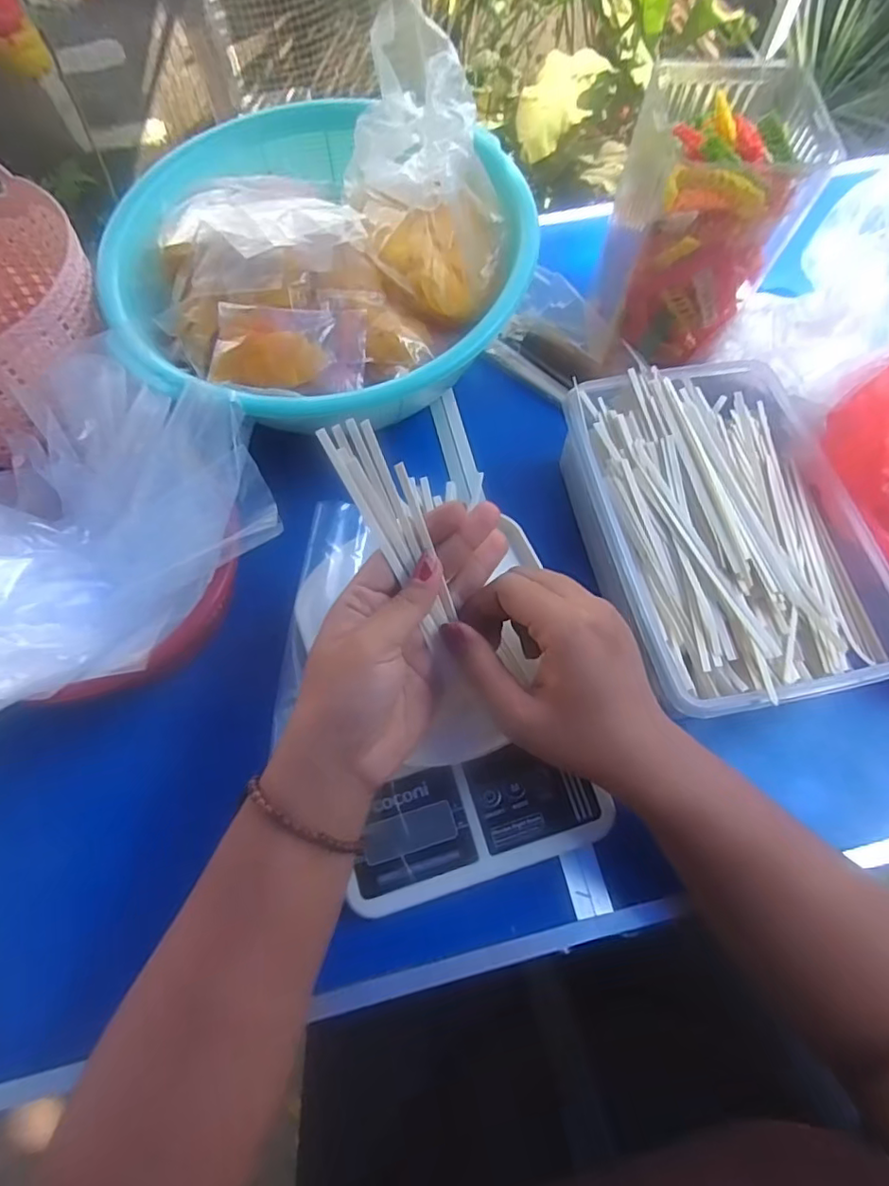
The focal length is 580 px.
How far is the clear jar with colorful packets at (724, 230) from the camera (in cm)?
40.9
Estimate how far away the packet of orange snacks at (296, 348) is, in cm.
37.7
